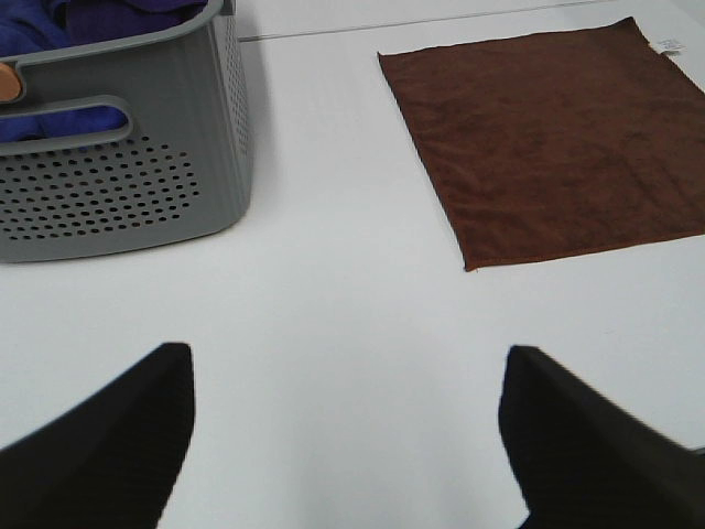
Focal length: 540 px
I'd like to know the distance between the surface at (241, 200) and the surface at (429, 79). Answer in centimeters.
28.2
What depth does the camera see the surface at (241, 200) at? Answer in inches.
18.5
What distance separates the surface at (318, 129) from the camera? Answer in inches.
22.4
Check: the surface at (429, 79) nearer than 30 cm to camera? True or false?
false
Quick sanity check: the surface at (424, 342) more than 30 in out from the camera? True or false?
false
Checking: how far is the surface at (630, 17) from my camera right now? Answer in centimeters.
69.9
